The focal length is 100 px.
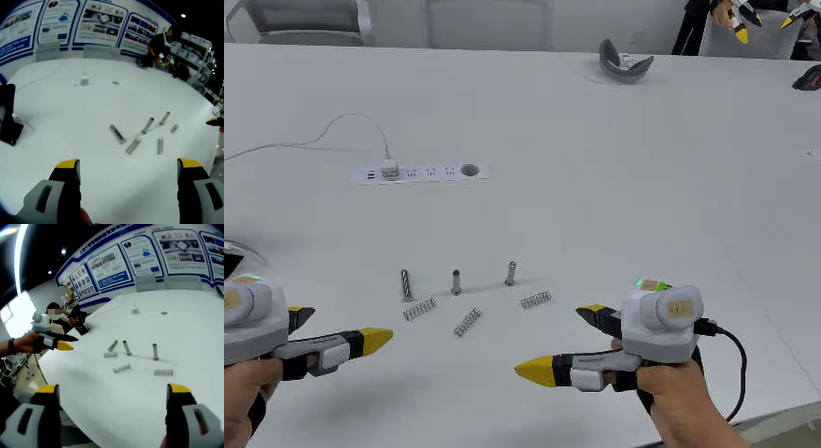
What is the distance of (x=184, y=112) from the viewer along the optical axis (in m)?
0.448

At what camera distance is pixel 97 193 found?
13.7 cm

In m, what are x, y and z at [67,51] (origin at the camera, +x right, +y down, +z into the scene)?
(-0.931, -1.160, 1.547)

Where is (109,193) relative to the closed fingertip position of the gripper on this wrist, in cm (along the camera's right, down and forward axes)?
(-3.4, 9.1, 2.8)

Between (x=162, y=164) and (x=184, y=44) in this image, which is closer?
(x=162, y=164)

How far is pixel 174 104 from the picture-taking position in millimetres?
482

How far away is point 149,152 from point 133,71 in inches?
29.16

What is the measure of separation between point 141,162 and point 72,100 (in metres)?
0.288

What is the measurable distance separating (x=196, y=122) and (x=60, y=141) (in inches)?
24.42

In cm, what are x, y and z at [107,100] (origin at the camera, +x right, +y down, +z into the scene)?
(-1.8, -4.0, 36.5)

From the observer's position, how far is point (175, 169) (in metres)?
0.190

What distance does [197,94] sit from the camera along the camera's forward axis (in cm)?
99.2

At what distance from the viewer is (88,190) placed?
139mm

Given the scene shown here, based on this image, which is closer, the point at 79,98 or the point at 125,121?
the point at 125,121

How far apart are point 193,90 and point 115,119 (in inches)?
56.65

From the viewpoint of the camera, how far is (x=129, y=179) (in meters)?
0.169

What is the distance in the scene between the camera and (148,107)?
0.394 m

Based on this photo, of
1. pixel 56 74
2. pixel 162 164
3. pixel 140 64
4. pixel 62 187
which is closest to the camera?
pixel 62 187

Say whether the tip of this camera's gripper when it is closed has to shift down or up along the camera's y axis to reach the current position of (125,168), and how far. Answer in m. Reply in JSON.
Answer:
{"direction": "down", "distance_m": 0.060}

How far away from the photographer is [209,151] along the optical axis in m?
0.244

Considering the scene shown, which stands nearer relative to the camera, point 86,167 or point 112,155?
point 86,167

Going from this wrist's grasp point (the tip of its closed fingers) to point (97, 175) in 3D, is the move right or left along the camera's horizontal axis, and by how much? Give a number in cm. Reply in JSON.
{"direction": "left", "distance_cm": 5.6}

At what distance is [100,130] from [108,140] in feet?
0.115

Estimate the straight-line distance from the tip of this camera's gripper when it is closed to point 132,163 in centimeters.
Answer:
10.4

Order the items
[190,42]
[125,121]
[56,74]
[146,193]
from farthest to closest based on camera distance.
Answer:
1. [190,42]
2. [56,74]
3. [125,121]
4. [146,193]

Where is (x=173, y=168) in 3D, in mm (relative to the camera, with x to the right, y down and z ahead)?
(156, 151, 192)

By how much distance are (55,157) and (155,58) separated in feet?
5.235
